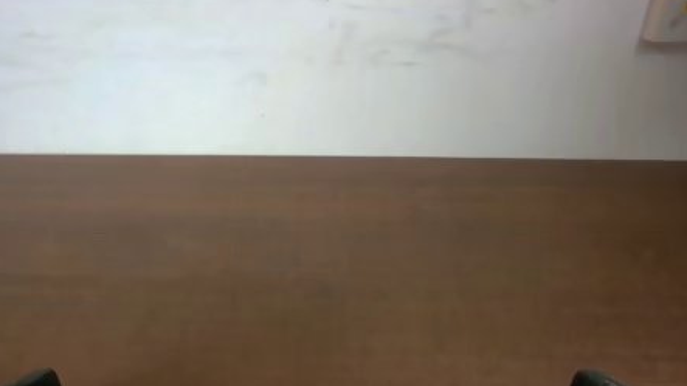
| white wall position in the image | (284, 39) |
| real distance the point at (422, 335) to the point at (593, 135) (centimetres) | 40 |
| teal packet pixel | can't see any teal packet |
